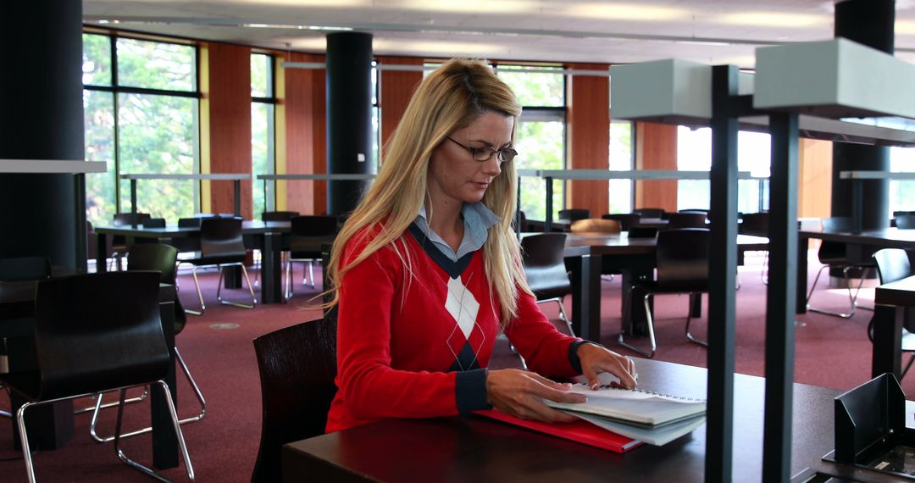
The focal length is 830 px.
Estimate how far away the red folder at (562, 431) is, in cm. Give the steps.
Endpoints: (488, 410), (633, 449)
Real size ≈ 21.0 cm
Size in the image = √((633 - 488)² + (449 - 410)²) = 150 px
Depth = focal length · real size / size in the image = 830 · 21.0 / 150 = 116.2 cm
